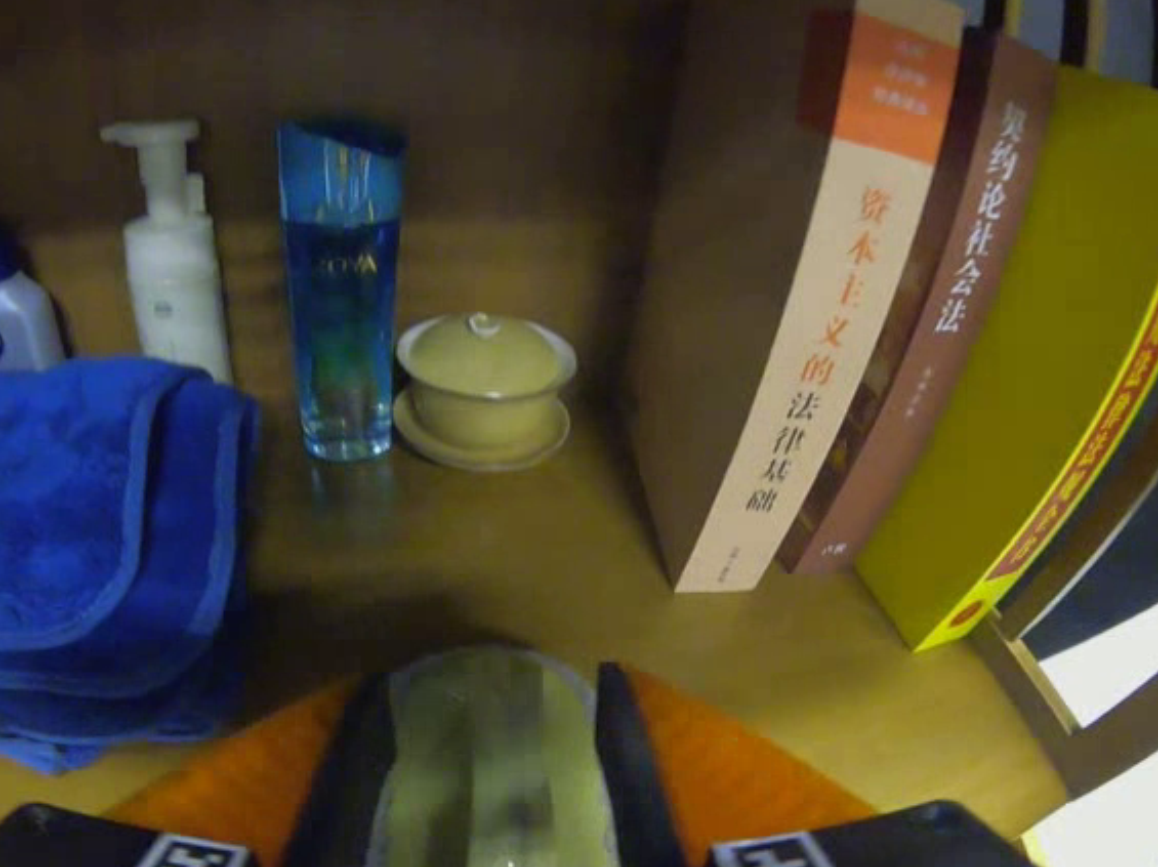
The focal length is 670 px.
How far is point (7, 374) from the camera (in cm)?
25.4
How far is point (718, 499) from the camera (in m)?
0.262
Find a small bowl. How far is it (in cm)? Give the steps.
Pixel: (488, 365)
Edges: (412, 384), (566, 384)
Span in pixels = 566 - 412 = 154 px
Real span ~ 7.5 cm
Depth = focal length * real span / span in pixels = 670 * 7.5 / 154 = 32.6 cm
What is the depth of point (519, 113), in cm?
32.3
